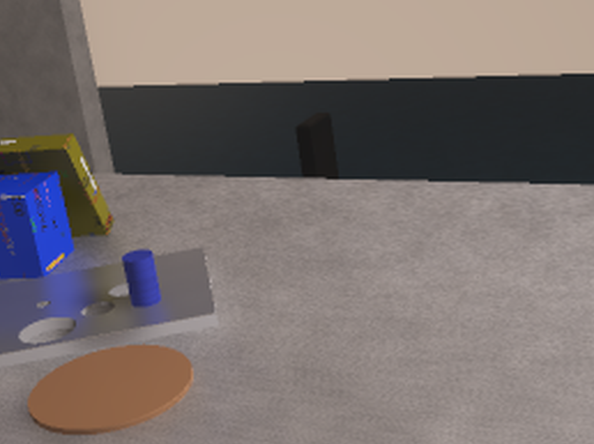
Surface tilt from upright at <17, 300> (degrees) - 90°
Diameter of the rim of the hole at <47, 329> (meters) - 0.040 meters
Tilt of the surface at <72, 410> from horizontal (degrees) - 0°
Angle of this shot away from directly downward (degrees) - 70°
